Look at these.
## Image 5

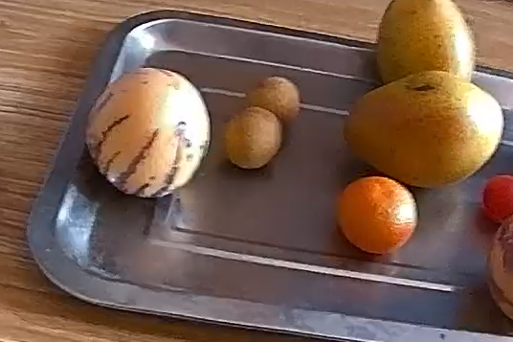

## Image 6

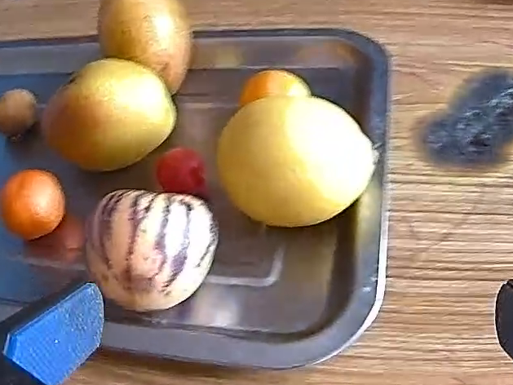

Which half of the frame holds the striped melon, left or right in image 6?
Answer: left
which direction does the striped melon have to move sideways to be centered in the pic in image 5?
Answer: right
